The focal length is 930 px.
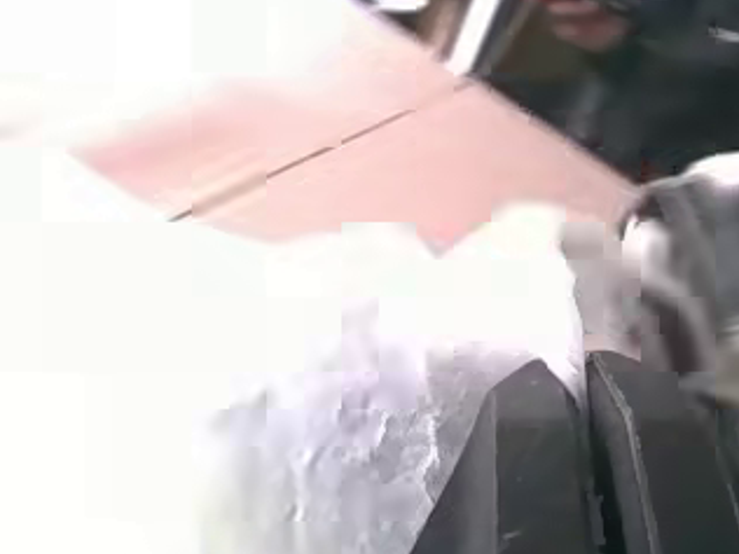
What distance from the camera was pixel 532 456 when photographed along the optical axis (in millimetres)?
72

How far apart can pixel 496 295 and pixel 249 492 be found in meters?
0.033

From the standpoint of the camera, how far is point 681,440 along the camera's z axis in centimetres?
7.1

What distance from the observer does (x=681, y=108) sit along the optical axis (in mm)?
871

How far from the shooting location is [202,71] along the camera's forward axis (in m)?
0.497

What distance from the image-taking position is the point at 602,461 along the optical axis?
0.244 ft

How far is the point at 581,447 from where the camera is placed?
7.5 centimetres

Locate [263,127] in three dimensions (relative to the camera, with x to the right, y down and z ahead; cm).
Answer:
(-5.2, -7.5, 48.2)

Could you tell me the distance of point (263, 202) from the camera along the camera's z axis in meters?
0.431

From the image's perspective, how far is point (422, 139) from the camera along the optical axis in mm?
550

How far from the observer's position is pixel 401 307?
0.320ft

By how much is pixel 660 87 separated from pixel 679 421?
0.870 meters

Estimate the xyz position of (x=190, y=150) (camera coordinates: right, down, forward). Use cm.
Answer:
(-8.0, -5.7, 43.8)

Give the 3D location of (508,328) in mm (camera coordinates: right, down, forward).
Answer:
(15, 6, 97)

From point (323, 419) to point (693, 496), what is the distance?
1.71 inches
